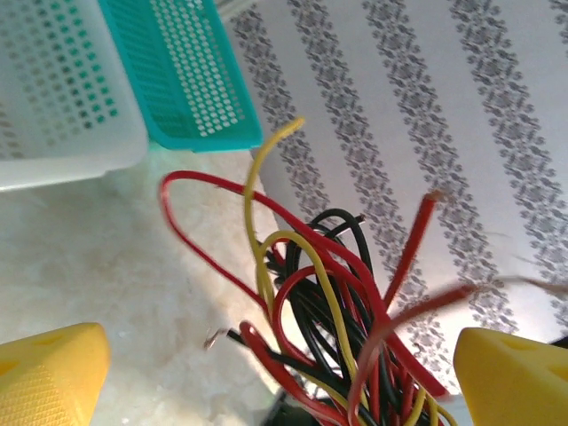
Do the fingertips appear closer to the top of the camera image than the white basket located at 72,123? no
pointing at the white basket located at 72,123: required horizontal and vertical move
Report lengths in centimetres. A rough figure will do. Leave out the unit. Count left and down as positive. 19, -1
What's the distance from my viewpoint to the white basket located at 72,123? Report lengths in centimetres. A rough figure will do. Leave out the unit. 31
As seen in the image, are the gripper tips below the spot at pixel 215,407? no
